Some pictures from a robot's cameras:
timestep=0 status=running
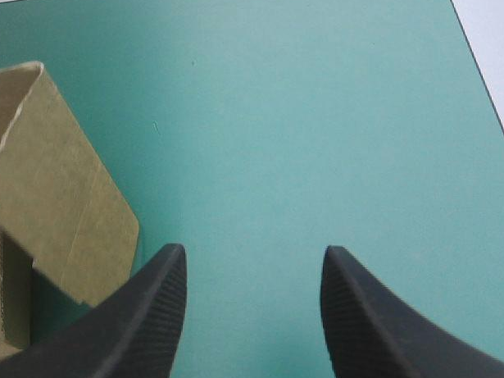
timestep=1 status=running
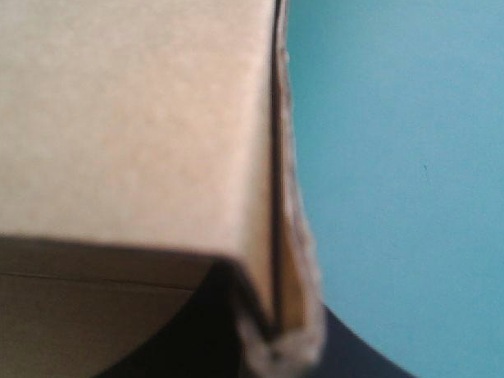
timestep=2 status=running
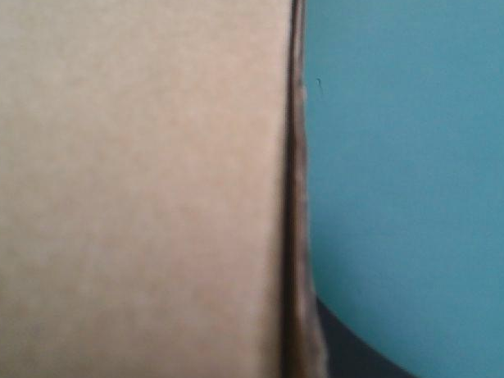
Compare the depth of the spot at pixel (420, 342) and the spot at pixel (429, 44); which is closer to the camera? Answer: It looks like the spot at pixel (420, 342) is nearer.
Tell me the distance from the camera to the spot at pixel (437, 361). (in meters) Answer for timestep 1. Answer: Maybe 0.201 m.
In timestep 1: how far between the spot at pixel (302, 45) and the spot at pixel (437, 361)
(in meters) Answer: It's about 0.223 m.
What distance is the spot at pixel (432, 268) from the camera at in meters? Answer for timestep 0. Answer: Somewhere near 0.360 m.
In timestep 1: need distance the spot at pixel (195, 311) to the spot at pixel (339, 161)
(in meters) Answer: I'd say 0.189 m.
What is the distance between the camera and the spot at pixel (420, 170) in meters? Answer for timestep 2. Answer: 0.221 m or so.
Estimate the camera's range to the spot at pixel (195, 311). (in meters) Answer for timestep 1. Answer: That's 0.084 m.
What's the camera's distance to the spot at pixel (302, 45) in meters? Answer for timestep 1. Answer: Somewhere near 0.304 m.
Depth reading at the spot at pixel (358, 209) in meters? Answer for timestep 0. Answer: The depth is 0.384 m.
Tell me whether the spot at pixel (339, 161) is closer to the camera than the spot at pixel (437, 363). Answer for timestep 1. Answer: No.
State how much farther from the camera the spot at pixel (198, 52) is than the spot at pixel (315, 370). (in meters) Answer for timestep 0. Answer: 0.134 m farther.
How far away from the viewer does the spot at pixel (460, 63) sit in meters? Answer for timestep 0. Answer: 0.434 m.
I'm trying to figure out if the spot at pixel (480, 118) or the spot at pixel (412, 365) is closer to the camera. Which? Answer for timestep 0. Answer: the spot at pixel (412, 365)
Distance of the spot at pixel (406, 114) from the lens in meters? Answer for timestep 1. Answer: 0.266 m, roughly.
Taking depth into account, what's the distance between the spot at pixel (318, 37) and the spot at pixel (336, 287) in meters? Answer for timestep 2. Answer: Around 0.156 m, point to point.
